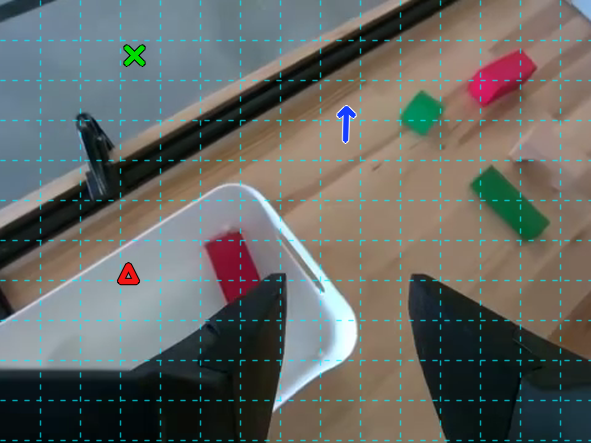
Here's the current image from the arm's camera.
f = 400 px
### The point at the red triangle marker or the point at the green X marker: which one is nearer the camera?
point at the red triangle marker

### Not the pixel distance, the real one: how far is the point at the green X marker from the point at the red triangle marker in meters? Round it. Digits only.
1.40

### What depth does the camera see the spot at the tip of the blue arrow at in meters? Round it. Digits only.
0.40

